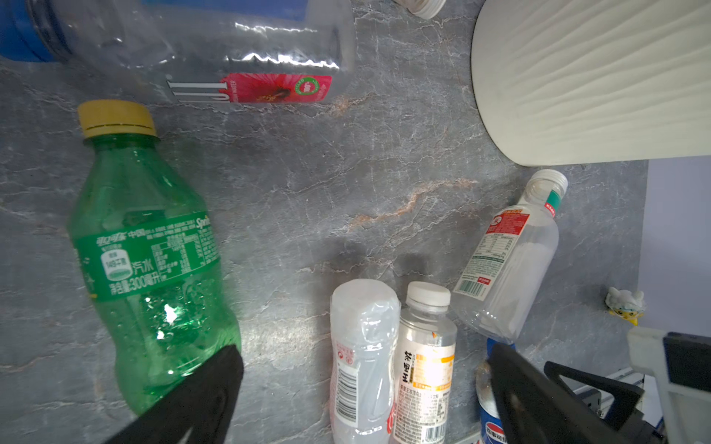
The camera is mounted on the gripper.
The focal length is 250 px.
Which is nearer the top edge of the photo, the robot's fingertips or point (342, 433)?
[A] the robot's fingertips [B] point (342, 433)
[A]
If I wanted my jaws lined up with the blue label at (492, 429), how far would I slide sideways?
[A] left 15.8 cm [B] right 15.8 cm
[B]
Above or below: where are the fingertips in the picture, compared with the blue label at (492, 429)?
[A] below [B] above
[B]
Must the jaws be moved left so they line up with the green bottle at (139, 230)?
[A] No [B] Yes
[B]
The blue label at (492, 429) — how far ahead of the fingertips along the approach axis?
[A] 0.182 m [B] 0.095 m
[B]
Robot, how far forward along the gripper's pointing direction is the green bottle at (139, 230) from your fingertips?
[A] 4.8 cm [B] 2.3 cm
[A]
